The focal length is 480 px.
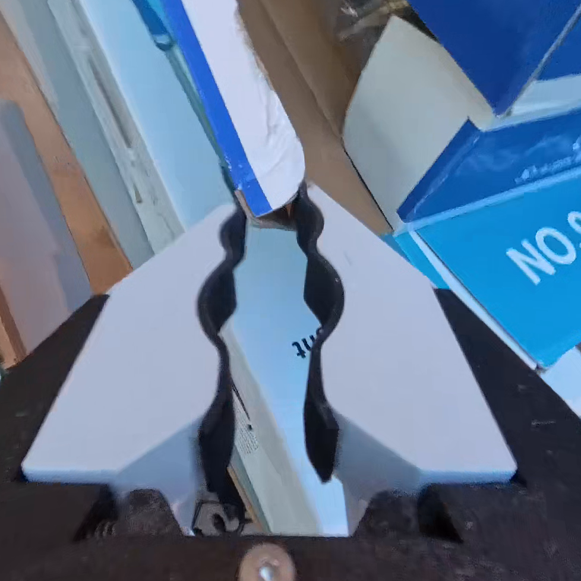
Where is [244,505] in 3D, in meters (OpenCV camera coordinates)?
(-0.032, 0.138, 0.330)

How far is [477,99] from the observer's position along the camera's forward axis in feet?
0.409

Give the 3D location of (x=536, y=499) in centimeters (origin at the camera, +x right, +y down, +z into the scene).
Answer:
(3.1, 2.6, 6.5)

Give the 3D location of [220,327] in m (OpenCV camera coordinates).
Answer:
(-0.016, 0.007, 0.107)

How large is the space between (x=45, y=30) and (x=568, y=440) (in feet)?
1.801

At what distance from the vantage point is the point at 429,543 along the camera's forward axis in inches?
2.22

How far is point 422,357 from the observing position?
8.4cm

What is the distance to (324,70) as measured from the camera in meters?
0.204

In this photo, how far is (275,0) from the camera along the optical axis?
21.3cm

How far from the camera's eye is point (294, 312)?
23.8 centimetres

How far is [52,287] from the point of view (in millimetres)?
549

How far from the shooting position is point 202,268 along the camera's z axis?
0.333 ft

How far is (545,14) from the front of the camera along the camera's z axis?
0.093 meters
